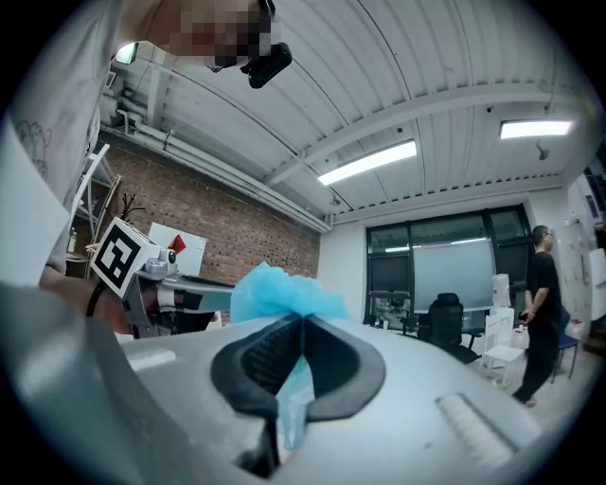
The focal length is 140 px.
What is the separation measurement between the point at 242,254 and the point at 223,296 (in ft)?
7.126

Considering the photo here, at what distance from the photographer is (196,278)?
0.597 ft

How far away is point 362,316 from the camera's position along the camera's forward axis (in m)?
2.626

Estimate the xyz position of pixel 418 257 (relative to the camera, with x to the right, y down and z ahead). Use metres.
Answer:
(2.296, 0.307, 2.438)

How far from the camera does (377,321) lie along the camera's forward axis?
2570 mm

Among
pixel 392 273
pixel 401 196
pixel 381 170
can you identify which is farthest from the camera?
pixel 392 273

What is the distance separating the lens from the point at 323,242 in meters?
3.665

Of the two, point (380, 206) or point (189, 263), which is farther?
point (380, 206)

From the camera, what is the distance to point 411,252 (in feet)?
8.205

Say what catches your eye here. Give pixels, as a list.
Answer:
- blue bag [279, 291]

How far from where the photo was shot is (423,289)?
2199 mm

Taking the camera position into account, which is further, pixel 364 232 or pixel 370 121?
pixel 364 232

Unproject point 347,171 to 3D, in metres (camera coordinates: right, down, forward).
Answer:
(0.516, -0.840, 1.565)

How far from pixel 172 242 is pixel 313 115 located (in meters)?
1.899

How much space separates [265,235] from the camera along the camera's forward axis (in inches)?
98.50

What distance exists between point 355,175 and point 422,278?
7.614ft

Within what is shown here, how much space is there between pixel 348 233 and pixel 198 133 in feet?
11.135

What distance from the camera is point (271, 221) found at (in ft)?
8.628
